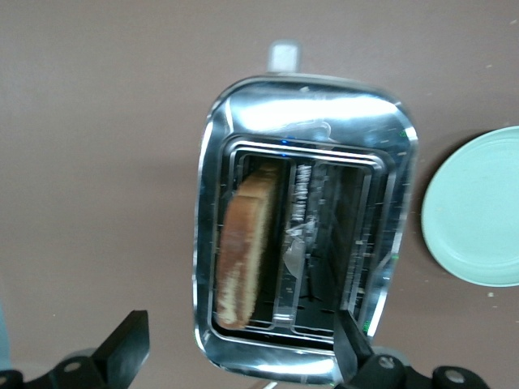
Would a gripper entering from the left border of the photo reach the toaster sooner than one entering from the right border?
no

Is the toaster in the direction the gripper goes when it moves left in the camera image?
no

